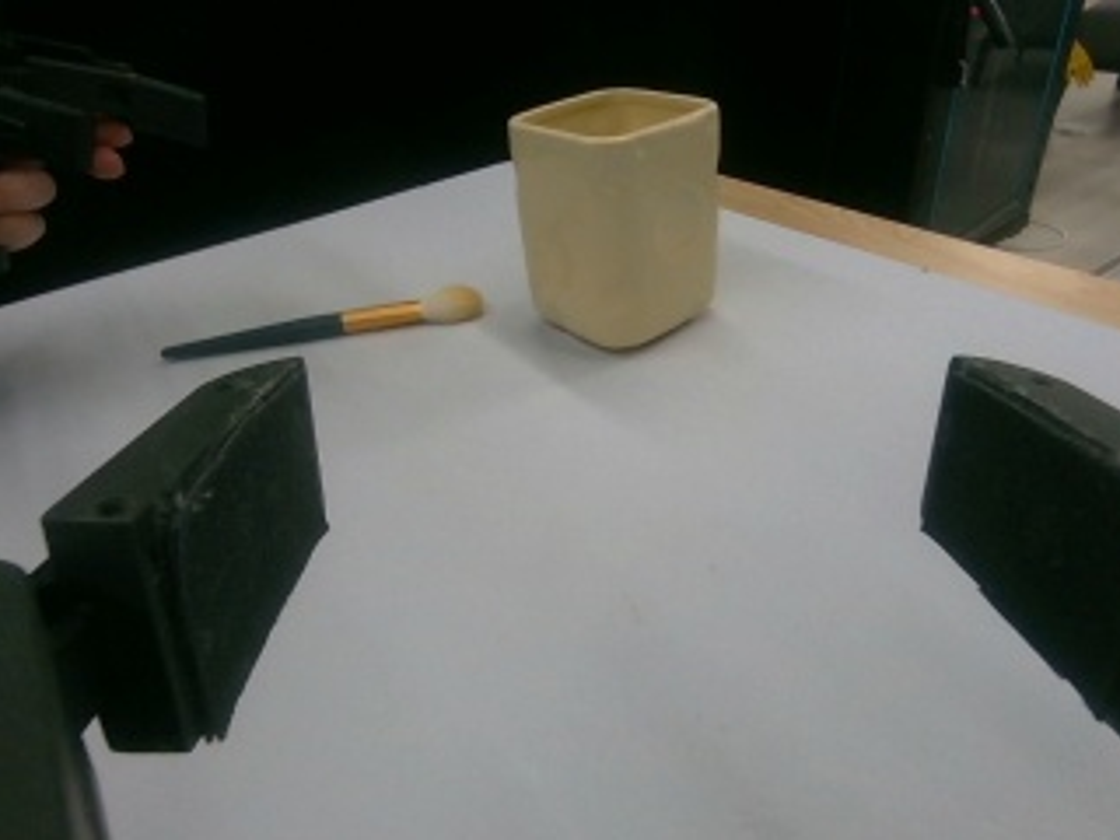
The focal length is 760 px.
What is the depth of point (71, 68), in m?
0.36
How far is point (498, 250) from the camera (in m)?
0.53
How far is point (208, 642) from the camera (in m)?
0.07
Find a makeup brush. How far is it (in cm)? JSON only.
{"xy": [453, 306], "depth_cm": 44.4}
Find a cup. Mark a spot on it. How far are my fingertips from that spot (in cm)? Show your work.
Where the fingertips would meet: at (629, 464), depth: about 11.2 cm
Cup: at (614, 148), depth: about 33.2 cm
Forward = object depth - fingertip depth = 33.2 - 11.2 = 22.0 cm
Right of the fingertips: about 1.1 cm
Down from the fingertips: about -12.5 cm
Distance = sqrt(forward^2 + right^2 + down^2) = sqrt(22.0^2 + 1.1^2 + (-12.5)^2) = 25.3 cm
